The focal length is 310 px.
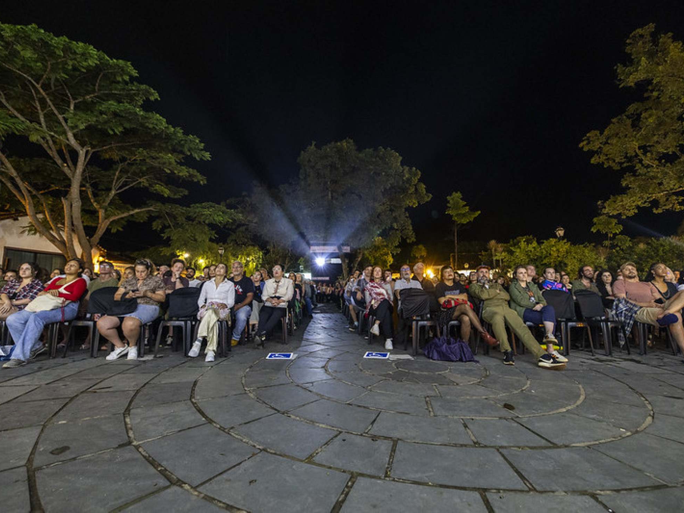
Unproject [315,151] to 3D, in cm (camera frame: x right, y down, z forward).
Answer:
(-159, -635, 1908)

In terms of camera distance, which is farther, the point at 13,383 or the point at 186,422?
the point at 13,383

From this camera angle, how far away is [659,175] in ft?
39.5

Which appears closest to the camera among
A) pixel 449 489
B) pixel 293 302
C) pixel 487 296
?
pixel 449 489

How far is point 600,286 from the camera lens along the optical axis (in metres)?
6.34

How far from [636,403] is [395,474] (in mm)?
2440

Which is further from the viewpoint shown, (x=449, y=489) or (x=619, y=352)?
(x=619, y=352)

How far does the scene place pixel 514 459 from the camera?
5.66ft

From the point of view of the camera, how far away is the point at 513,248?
18.9 metres

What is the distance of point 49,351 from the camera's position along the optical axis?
4.36 m

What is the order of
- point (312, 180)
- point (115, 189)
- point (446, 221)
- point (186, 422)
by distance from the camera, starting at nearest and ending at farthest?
1. point (186, 422)
2. point (115, 189)
3. point (312, 180)
4. point (446, 221)

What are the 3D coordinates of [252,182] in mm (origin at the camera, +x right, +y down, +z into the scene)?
(-6173, -5177, 21941)

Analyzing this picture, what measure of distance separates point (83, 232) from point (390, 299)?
11.4 metres

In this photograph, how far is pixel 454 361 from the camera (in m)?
4.11

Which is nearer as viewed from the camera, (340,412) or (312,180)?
(340,412)

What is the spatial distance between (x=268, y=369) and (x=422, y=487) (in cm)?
255

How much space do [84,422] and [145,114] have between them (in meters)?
9.79

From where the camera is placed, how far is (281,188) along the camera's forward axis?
68.5ft

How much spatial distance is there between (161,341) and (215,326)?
212cm

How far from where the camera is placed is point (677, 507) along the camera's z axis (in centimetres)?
133

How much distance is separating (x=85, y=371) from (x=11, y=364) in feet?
3.44

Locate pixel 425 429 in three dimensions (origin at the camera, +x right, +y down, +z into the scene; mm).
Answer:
(562, 1155, 2086)

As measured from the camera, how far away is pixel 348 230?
19729 mm
